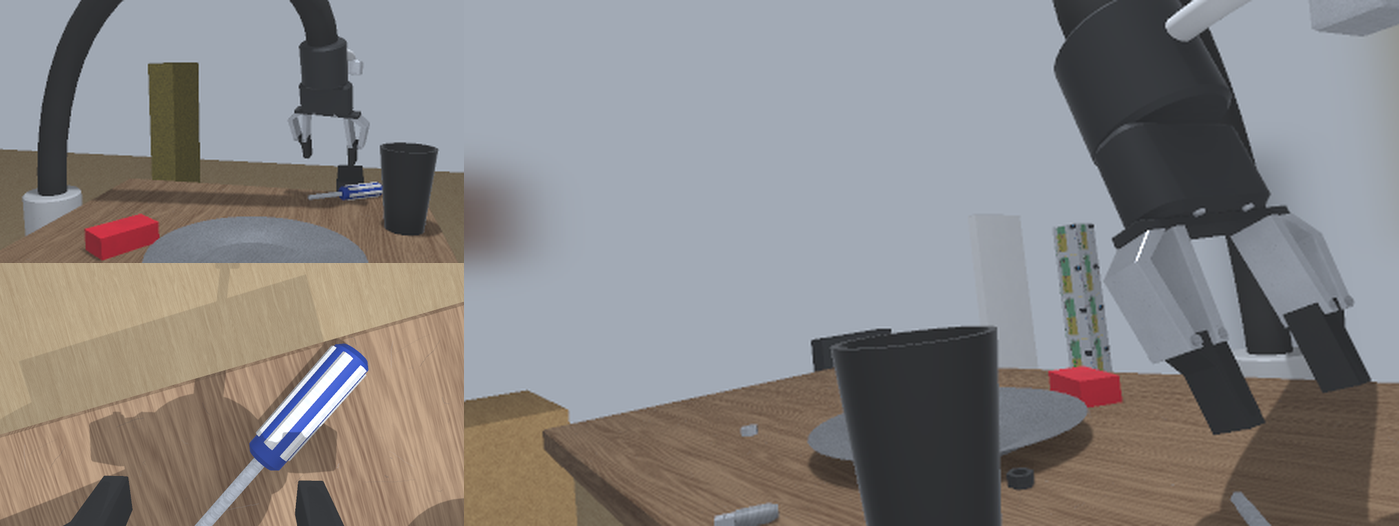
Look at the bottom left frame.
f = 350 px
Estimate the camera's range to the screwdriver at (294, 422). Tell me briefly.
Looks like 0.180 meters.
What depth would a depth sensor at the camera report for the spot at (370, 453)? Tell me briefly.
Approximately 0.202 meters.
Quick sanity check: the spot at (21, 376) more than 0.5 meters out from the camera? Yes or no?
Yes
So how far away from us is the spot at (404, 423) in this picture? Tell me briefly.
Looks like 0.200 meters.
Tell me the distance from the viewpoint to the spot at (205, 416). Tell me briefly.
It's roughly 0.206 meters from the lens.
